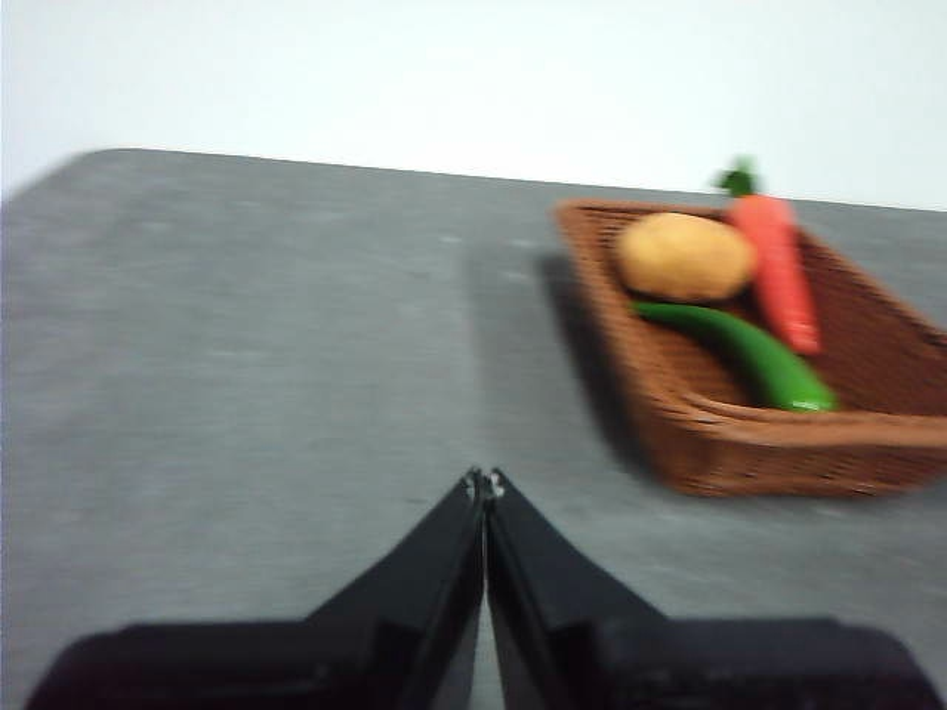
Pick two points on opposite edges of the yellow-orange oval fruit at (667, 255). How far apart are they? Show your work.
True size: about 9.8 cm
Opposite edges: (611, 244), (752, 272)
Size in pixels = sqrt((752 - 611)^2 + (272 - 244)^2) = 144 px
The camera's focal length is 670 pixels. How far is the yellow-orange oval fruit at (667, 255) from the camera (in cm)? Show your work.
Depth = focal length * true size / size in pixels = 670 * 9.8 / 144 = 45.6 cm
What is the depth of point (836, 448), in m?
0.273
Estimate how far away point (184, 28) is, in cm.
62.8
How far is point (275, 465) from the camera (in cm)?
30.5
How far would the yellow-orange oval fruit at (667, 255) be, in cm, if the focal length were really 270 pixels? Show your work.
Depth = focal length * true size / size in pixels = 270 * 9.8 / 144 = 18.4 cm
